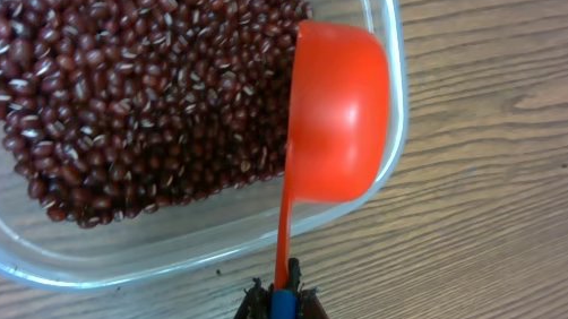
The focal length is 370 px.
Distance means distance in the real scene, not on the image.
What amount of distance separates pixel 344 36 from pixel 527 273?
0.927ft

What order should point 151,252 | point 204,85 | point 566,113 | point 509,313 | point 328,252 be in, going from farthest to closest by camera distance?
point 509,313
point 566,113
point 328,252
point 151,252
point 204,85

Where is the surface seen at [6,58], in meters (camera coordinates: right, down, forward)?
(-0.095, -0.035, 0.128)

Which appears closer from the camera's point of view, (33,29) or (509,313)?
(33,29)

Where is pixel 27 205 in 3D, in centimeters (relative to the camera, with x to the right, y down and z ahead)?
(-12.3, 2.2, 17.7)

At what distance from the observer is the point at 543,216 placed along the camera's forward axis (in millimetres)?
287

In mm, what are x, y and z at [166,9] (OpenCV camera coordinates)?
(-47, -60, 150)

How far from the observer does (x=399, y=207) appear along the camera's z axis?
0.796ft

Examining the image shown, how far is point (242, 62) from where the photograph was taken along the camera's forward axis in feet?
0.571

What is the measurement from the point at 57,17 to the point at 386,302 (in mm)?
247

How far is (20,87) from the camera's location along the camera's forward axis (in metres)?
0.131

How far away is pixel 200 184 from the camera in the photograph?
167 millimetres

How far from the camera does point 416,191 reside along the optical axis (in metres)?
0.245

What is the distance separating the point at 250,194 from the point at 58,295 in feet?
0.367

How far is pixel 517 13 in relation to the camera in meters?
0.245

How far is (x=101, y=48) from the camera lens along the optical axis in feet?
0.473

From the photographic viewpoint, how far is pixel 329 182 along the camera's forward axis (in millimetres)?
120

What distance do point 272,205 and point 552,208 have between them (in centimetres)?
23.7

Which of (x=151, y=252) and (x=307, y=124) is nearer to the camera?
(x=307, y=124)

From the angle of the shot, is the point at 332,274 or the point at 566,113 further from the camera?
the point at 566,113

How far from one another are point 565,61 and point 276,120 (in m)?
0.234

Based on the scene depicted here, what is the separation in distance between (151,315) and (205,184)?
0.304 ft

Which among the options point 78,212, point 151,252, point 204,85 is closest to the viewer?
point 78,212
